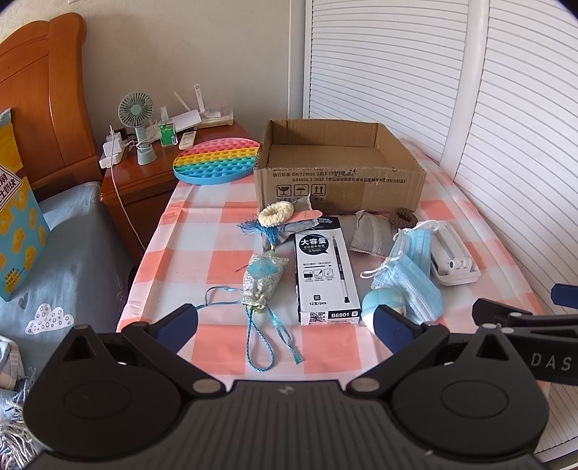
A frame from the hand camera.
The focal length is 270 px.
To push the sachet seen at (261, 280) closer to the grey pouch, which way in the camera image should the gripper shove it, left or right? right
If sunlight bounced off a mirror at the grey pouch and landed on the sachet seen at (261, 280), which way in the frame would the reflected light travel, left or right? left
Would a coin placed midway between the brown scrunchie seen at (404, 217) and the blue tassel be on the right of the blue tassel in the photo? yes
